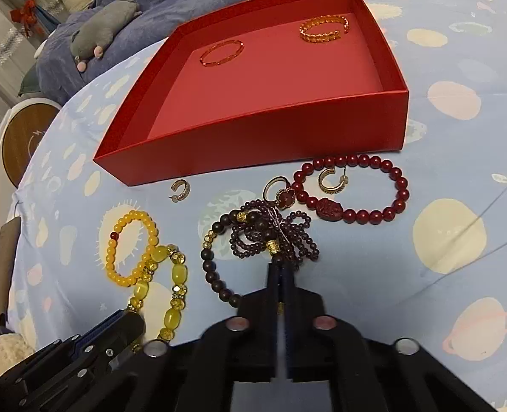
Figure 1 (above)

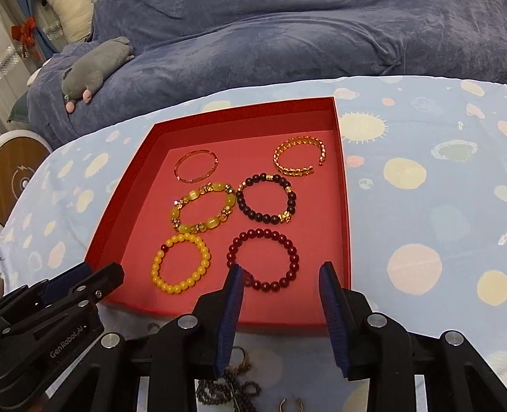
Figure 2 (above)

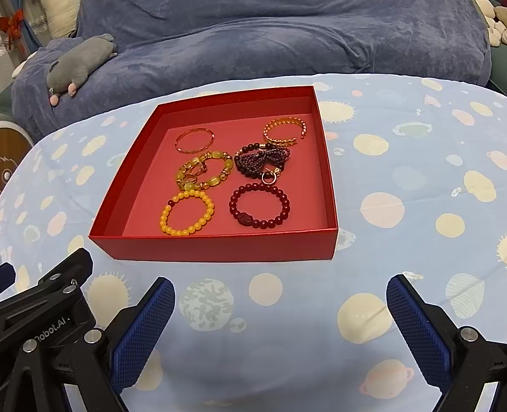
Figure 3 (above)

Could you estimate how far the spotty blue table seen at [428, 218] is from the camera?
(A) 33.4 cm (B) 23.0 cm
B
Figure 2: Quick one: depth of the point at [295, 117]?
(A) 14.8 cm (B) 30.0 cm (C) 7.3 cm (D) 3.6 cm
B
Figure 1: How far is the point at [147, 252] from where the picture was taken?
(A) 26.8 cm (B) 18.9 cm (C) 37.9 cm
B
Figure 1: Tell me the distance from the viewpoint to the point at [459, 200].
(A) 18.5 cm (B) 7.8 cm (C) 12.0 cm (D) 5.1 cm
C
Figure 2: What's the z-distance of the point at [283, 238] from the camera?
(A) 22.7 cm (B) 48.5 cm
A
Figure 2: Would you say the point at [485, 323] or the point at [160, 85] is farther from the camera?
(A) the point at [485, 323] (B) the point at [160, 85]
B
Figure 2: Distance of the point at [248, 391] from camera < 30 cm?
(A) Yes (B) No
A
